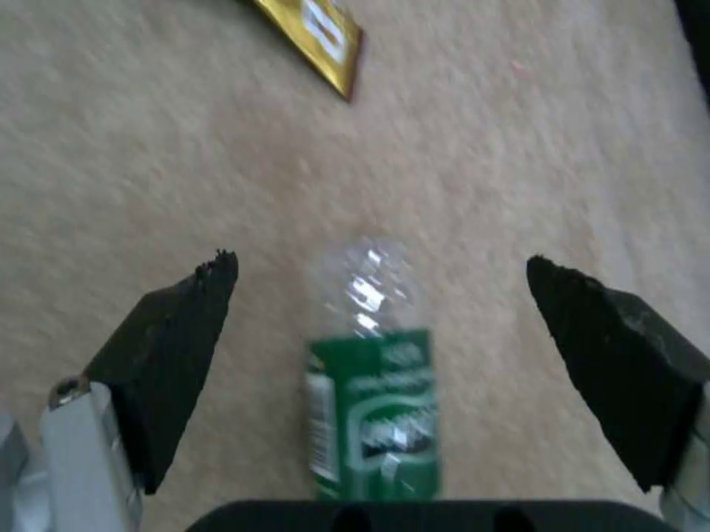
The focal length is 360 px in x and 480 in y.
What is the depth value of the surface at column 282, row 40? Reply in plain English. In this image, the depth of the surface at column 282, row 40 is roughly 24.0 cm.
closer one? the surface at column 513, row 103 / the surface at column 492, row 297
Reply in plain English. Checking the surface at column 513, row 103 against the surface at column 492, row 297, the one with less depth is the surface at column 492, row 297.
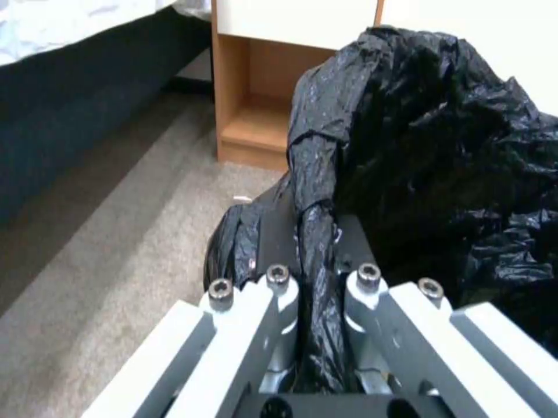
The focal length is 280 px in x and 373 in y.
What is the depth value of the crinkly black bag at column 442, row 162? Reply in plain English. In this image, the depth of the crinkly black bag at column 442, row 162 is roughly 17.7 cm.
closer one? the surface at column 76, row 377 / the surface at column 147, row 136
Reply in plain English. Checking the surface at column 76, row 377 against the surface at column 147, row 136, the one with less depth is the surface at column 76, row 377.
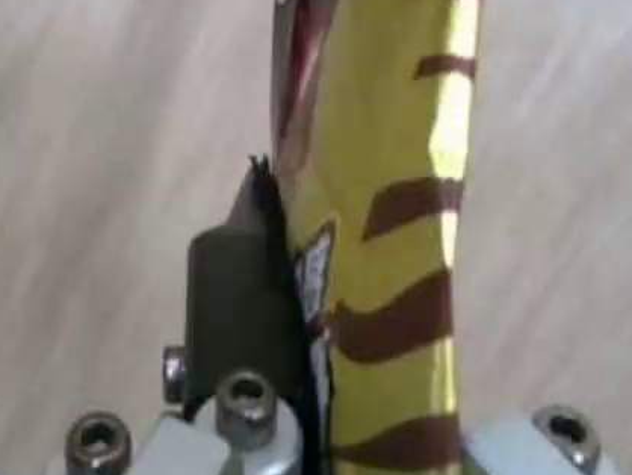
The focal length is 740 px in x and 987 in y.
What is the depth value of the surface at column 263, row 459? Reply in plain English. In this image, the depth of the surface at column 263, row 459 is roughly 9.8 cm.
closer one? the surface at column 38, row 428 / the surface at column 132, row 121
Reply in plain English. Checking the surface at column 38, row 428 against the surface at column 132, row 121, the one with less depth is the surface at column 38, row 428.
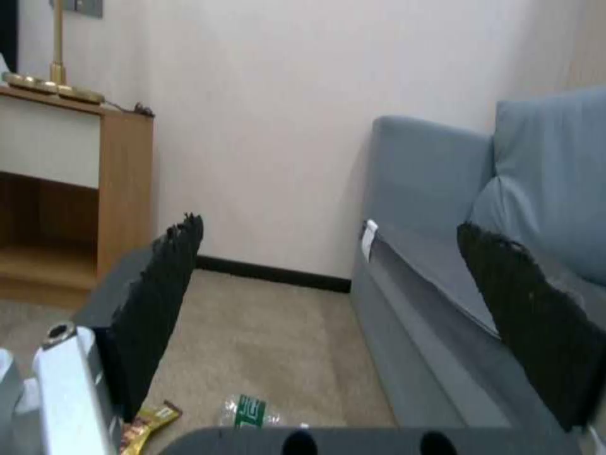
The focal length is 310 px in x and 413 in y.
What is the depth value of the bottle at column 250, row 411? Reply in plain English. In this image, the depth of the bottle at column 250, row 411 is roughly 60.9 cm.
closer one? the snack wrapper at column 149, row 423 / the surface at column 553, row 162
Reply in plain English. Checking the snack wrapper at column 149, row 423 against the surface at column 553, row 162, the one with less depth is the snack wrapper at column 149, row 423.
